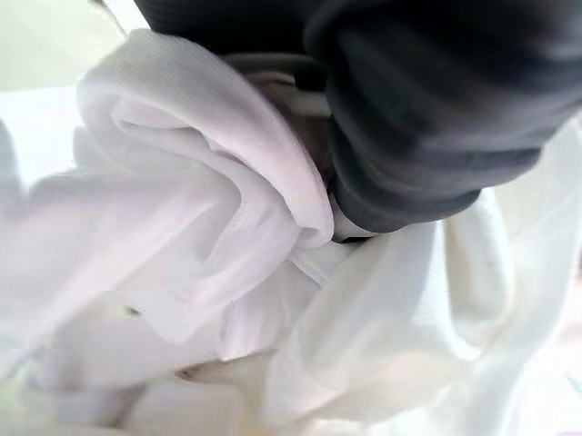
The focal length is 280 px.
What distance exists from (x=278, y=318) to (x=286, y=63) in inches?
3.21

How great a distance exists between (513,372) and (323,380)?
88 millimetres

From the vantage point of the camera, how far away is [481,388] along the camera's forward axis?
0.410 ft

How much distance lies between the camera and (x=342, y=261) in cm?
9.1

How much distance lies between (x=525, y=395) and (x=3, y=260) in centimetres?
21.1

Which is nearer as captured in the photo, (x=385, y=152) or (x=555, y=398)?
(x=385, y=152)

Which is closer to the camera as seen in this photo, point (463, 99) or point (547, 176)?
point (463, 99)

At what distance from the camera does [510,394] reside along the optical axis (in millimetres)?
119

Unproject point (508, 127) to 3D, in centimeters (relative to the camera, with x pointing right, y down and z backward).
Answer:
(3.3, -1.6, -4.4)

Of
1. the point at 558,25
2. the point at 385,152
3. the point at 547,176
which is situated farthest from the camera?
the point at 547,176

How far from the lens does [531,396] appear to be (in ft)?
0.401

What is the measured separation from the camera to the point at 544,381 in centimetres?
12.3

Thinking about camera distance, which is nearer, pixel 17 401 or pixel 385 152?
pixel 385 152

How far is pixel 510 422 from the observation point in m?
0.122

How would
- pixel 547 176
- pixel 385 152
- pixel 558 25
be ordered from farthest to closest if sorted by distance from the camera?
pixel 547 176
pixel 385 152
pixel 558 25

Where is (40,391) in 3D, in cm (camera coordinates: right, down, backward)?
(-10.5, 6.5, -11.4)

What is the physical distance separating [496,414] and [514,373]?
0.062 feet

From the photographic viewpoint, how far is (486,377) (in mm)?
126

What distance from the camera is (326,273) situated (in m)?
0.093

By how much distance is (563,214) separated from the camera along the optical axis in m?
0.110

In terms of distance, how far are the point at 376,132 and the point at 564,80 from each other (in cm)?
2.7

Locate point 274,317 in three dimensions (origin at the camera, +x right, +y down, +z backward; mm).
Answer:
(-8, 32, -105)

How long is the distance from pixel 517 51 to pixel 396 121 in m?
0.018
